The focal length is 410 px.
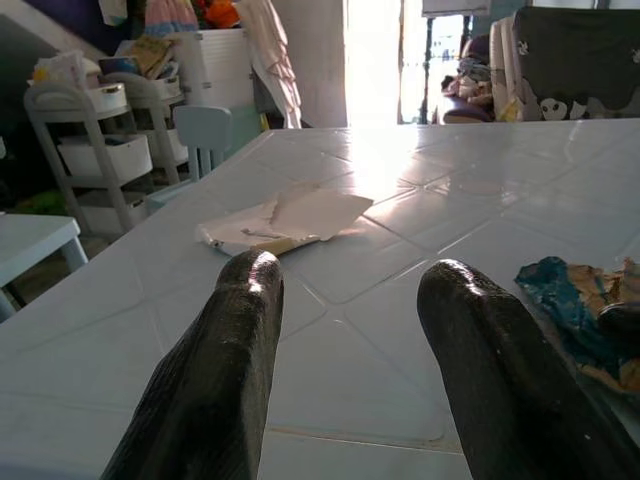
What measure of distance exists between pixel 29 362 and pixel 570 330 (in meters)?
0.340

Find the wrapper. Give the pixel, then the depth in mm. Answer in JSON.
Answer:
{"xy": [580, 300], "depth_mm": 264}

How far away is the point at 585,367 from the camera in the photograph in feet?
0.719

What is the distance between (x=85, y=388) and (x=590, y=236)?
1.324ft

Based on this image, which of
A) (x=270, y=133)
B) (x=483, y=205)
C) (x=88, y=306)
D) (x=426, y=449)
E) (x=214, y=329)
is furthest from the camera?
(x=270, y=133)

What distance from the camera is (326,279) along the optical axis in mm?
325

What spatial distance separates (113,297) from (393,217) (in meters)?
0.272

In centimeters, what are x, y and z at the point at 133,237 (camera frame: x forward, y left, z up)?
(43.3, 20.4, 0.0)

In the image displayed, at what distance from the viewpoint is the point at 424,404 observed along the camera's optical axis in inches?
8.21

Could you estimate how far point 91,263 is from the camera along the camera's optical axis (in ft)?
1.275

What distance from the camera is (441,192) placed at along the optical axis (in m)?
0.480

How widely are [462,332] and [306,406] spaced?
0.514 ft

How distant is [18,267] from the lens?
3.365 ft

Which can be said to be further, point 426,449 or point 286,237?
point 286,237

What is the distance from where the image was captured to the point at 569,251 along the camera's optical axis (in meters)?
0.334

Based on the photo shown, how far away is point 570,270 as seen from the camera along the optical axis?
0.291 m

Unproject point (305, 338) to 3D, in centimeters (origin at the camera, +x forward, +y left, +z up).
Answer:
(26.3, 1.2, -6.5)

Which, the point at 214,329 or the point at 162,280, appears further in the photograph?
the point at 162,280
